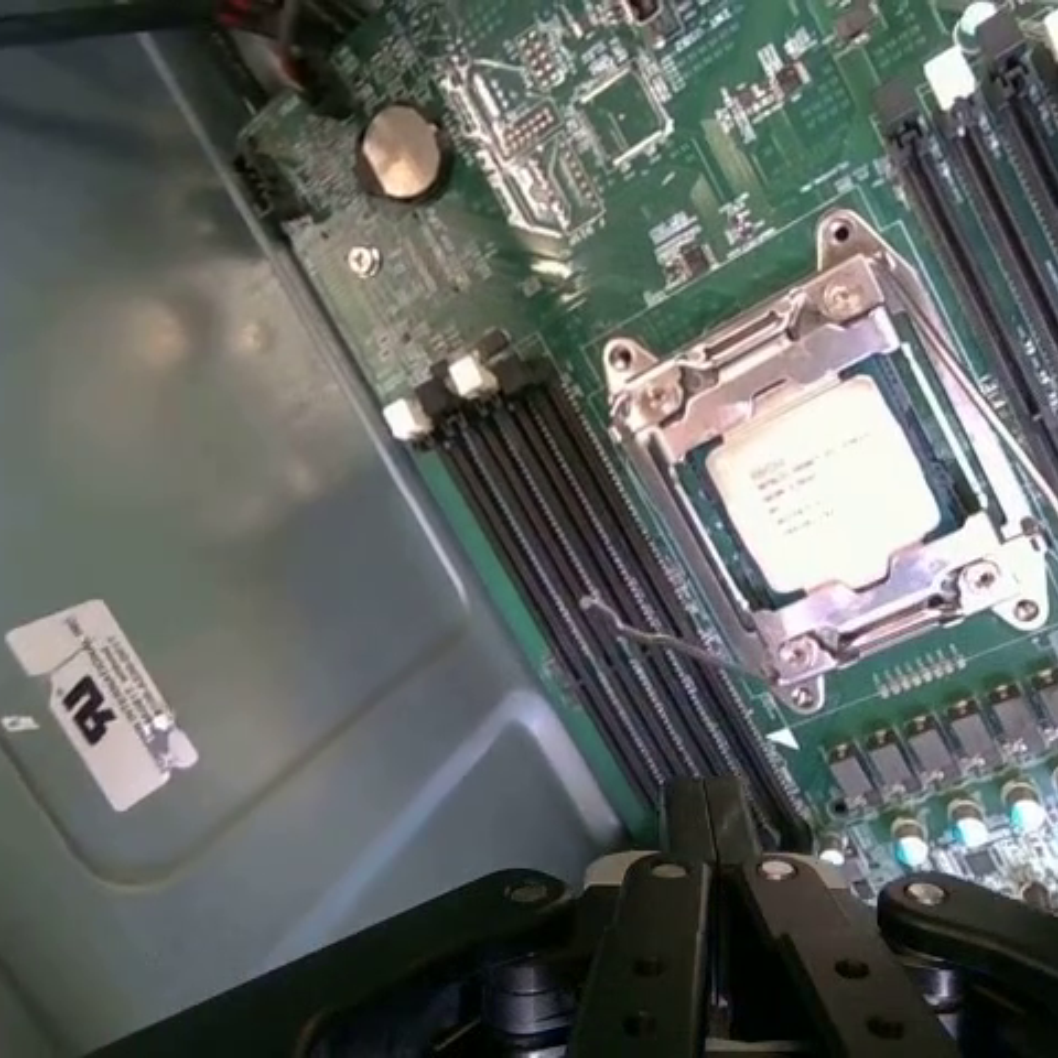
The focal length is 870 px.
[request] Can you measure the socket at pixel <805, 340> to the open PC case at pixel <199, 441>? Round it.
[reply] about 0.13m
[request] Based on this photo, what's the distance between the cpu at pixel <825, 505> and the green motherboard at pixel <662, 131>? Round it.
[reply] about 0.09m
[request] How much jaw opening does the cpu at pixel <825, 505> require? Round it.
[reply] about 0.04m
